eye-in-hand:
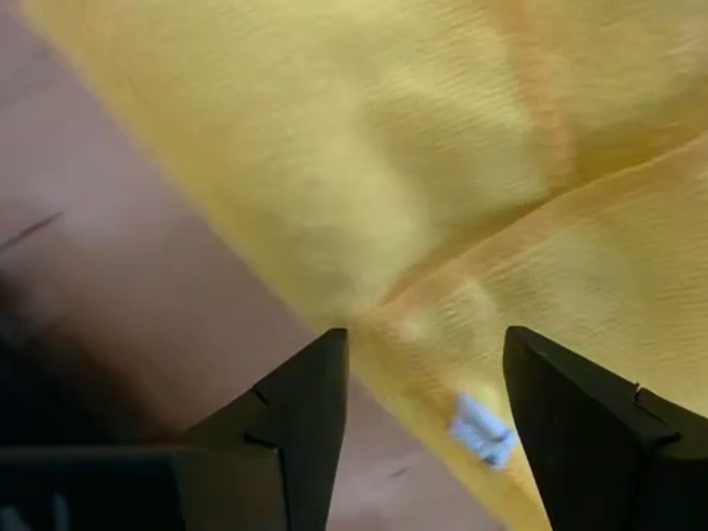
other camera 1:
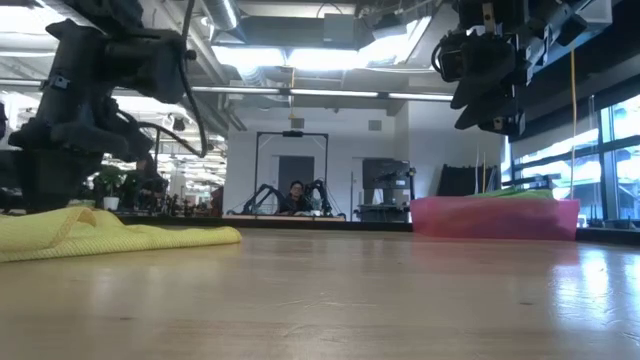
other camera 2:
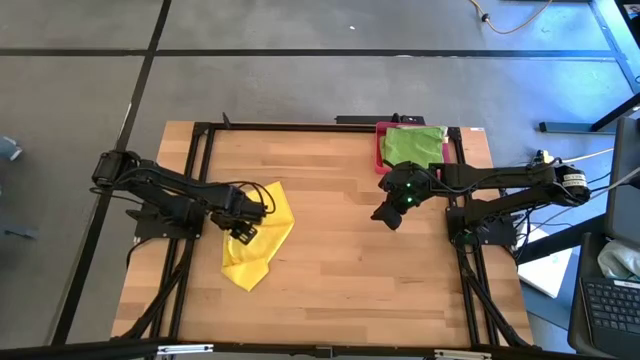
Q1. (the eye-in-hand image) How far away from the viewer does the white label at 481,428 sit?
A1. I'd say 0.133 m.

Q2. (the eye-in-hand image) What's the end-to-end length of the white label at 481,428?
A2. Somewhere around 0.020 m.

